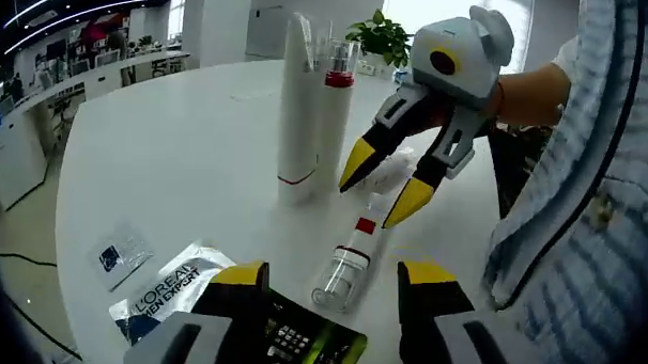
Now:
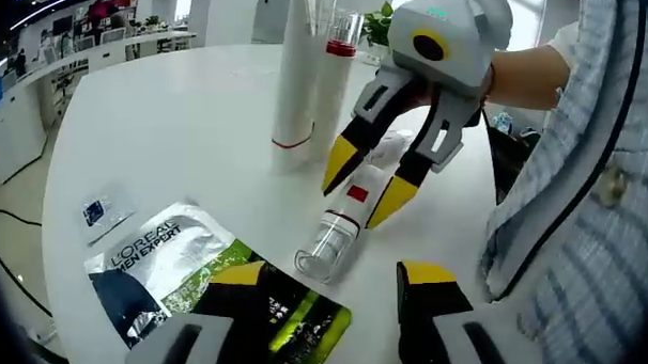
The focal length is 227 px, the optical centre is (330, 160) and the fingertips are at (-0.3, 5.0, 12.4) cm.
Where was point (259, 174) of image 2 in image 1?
[268, 207]
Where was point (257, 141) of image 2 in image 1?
[262, 172]
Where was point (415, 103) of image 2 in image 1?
[428, 120]
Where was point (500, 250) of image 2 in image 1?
[504, 265]
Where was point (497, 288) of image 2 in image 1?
[502, 299]
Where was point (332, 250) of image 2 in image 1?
[345, 283]
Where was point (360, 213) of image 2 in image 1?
[370, 245]
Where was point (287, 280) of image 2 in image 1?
[304, 312]
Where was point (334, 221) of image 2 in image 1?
[343, 256]
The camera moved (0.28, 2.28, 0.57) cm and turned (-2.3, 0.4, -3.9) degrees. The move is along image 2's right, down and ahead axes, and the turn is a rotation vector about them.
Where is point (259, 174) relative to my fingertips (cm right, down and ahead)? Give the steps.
In image 1: (268, 207)
Lens distortion: too large to triangulate
Estimated depth ≈ 21.7 cm
Right of the camera ≈ -7.0 cm
Down from the camera ≈ 1.4 cm
From the fingertips = (right, down, depth) − fingertips = (-7.0, 1.4, 21.7) − (-0.3, 5.0, 12.4) = (-6.7, -3.6, 9.3) cm
Would the fingertips close on that exact spot? no
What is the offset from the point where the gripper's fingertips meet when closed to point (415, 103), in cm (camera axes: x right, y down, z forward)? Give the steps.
In image 1: (428, 120)
Lens distortion: too large to triangulate
Estimated depth ≈ 20.1 cm
Right of the camera ≈ 8.2 cm
Down from the camera ≈ -5.5 cm
From the fingertips = (right, down, depth) − fingertips = (8.2, -5.5, 20.1) − (-0.3, 5.0, 12.4) = (8.5, -10.5, 7.7) cm
Would the fingertips close on that exact spot? no
